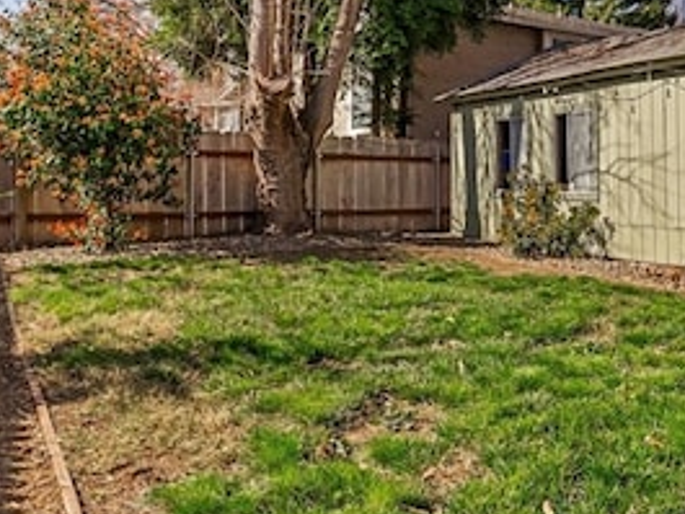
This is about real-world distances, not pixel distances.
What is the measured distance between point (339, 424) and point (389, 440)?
1.27ft

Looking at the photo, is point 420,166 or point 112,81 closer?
point 112,81

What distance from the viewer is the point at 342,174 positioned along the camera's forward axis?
1467 cm

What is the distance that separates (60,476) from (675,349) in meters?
3.66

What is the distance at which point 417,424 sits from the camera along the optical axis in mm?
4323

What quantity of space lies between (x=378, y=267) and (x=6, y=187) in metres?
5.93

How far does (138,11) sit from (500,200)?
7875 millimetres

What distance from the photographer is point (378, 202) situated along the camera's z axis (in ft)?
49.4

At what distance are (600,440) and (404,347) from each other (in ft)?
6.83

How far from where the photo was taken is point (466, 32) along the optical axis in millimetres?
16197

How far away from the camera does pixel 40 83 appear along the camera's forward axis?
33.4ft

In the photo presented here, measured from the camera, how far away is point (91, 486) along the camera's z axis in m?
4.02

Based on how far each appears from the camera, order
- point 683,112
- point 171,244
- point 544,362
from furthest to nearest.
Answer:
1. point 171,244
2. point 683,112
3. point 544,362

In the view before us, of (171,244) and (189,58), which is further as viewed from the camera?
(189,58)

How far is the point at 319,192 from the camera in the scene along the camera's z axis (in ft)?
47.5

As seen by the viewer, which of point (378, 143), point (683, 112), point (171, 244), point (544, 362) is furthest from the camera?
point (378, 143)

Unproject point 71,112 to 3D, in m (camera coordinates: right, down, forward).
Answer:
(-3.08, -1.71, 10.40)

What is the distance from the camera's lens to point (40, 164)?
1075cm

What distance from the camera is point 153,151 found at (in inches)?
432

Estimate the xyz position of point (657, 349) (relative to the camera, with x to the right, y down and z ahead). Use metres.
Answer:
(2.09, 0.62, 5.39)

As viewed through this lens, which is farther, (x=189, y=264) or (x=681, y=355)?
(x=189, y=264)

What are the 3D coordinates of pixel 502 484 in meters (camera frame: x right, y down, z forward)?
(0.66, 0.93, 3.48)

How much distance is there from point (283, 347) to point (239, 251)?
5.00 meters
